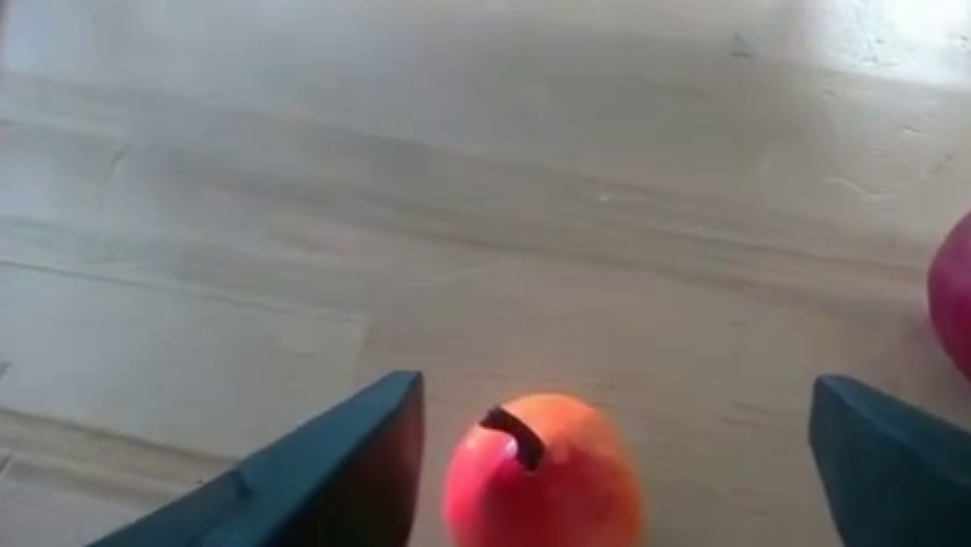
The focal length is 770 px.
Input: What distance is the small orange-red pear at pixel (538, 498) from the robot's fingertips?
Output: Looks like 2 centimetres.
